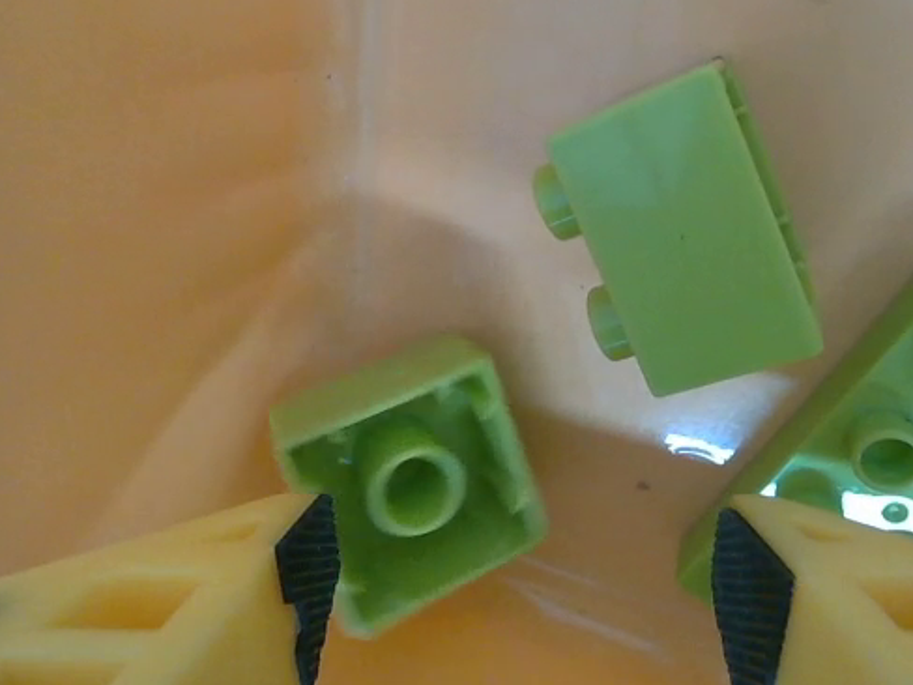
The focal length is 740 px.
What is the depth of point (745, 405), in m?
0.111
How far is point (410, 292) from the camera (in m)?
0.122
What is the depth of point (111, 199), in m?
0.088
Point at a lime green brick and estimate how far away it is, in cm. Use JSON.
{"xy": [408, 440], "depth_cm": 10.6}
